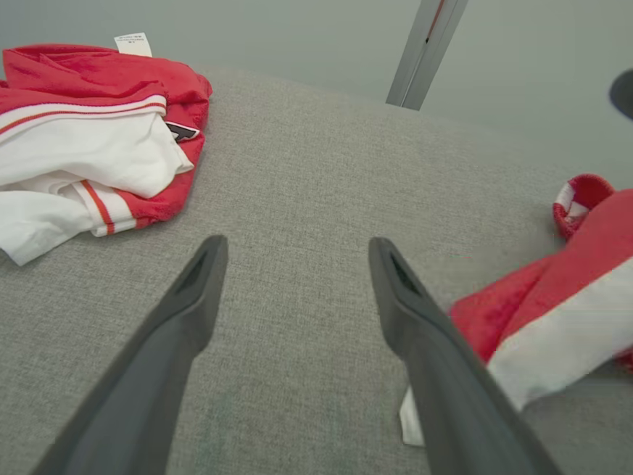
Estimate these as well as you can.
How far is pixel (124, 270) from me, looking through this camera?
17.3 cm
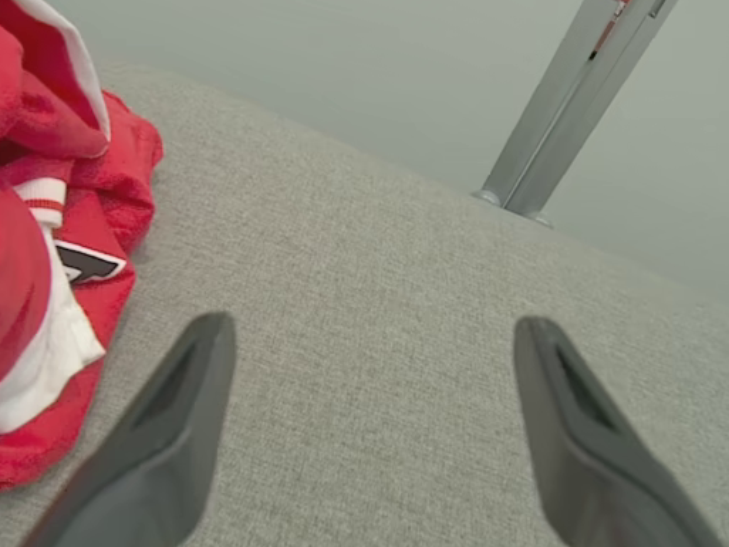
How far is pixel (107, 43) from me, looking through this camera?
72.7 cm
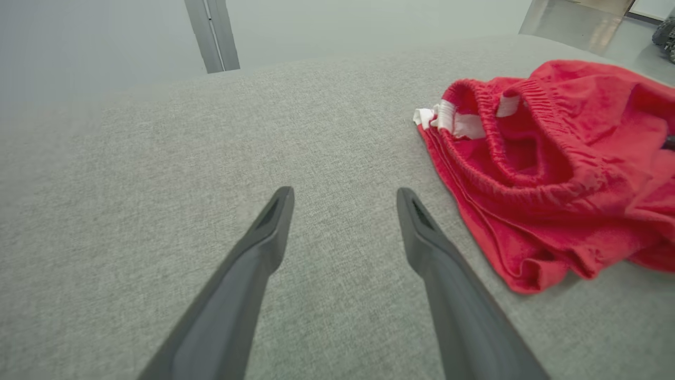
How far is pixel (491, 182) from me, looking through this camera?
13.9 cm
